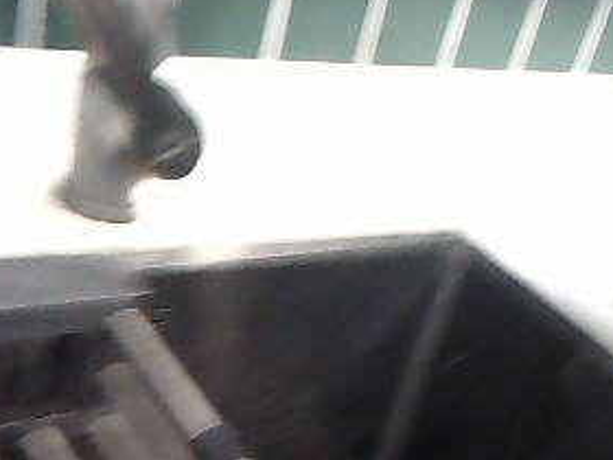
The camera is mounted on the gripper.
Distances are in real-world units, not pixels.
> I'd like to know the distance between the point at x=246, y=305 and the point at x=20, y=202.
Approx. 0.127m
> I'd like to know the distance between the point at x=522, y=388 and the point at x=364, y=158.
Approx. 0.225m
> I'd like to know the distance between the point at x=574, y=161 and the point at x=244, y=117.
Approx. 0.337m
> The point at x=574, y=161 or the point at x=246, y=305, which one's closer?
The point at x=246, y=305
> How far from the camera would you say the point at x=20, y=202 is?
Approx. 0.528m
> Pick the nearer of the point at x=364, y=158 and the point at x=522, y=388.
The point at x=522, y=388
